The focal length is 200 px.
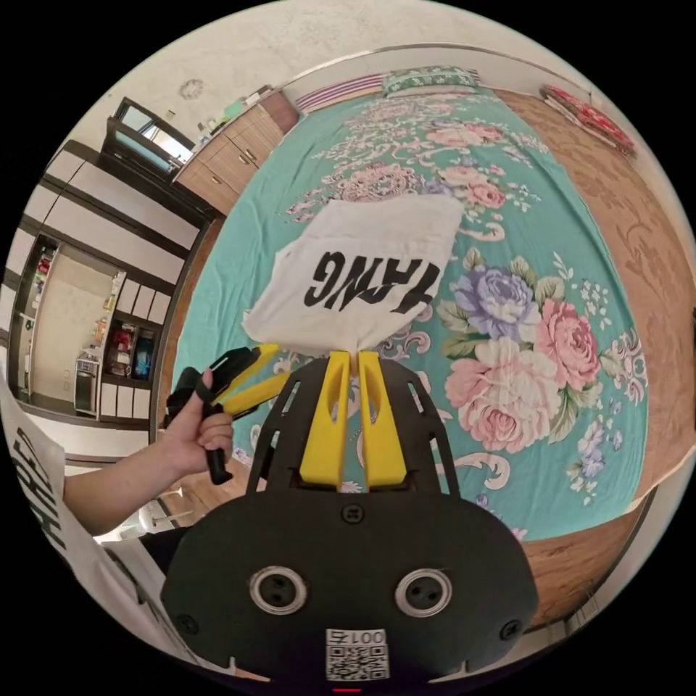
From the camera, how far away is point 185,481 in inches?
51.60

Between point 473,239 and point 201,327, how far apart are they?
0.689 metres

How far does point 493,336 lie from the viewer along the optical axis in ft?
0.772

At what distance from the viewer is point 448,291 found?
10.73 inches

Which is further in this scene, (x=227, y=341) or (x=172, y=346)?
(x=172, y=346)

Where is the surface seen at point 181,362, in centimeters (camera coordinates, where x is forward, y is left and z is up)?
(51.7, 54.0, -2.0)

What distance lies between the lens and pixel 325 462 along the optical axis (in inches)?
2.50

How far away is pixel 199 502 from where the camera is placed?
1.188 meters

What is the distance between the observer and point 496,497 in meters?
0.179

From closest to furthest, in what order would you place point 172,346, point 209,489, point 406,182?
1. point 406,182
2. point 209,489
3. point 172,346

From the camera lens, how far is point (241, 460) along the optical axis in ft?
1.117

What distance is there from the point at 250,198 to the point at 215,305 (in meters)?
0.498

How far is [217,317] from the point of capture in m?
0.471

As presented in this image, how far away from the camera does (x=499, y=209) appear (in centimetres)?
25.5

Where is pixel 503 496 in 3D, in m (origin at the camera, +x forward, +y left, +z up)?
(0.175, -0.196, -0.180)

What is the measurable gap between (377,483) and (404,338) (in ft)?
0.817

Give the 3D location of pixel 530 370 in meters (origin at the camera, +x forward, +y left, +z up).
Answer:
(0.204, -0.238, -0.019)

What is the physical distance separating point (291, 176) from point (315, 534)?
0.861 m

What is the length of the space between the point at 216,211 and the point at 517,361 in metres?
3.141

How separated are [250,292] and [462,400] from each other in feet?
1.566

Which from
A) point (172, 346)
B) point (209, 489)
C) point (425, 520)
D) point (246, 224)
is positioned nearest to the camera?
point (425, 520)

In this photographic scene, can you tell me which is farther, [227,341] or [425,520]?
[227,341]

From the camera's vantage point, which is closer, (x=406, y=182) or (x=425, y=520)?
(x=425, y=520)
